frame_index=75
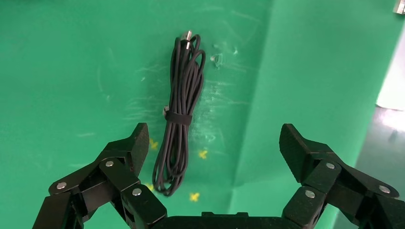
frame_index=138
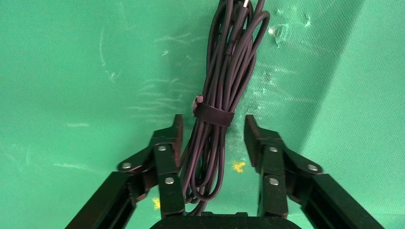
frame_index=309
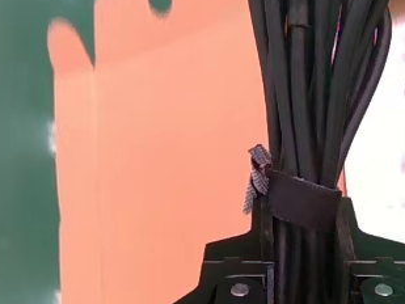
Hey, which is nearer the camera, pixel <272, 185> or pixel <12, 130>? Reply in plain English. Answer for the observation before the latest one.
Of pixel <272, 185> and pixel <12, 130>, the one in front from the camera's view is pixel <272, 185>.
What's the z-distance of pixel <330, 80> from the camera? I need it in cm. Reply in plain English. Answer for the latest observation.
Pixel <330, 80> has a depth from the camera of 14.1 cm.
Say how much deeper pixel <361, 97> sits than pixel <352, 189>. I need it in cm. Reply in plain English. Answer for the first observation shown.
Seen from the camera, pixel <361, 97> lies further off than pixel <352, 189> by about 14.1 cm.
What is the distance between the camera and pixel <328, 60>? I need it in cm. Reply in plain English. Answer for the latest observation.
The depth of pixel <328, 60> is 14.0 cm.
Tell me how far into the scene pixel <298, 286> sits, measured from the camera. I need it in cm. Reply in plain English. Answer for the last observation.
The camera sees pixel <298, 286> at a depth of 14.5 cm.
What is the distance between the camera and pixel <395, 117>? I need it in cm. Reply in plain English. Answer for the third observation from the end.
Pixel <395, 117> has a depth from the camera of 24.9 cm.
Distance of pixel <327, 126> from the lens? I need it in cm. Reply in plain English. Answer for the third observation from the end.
In camera coordinates, pixel <327, 126> has a depth of 24.8 cm.
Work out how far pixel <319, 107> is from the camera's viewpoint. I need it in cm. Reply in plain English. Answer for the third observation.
The z-distance from the camera to pixel <319, 107> is 14.1 cm.
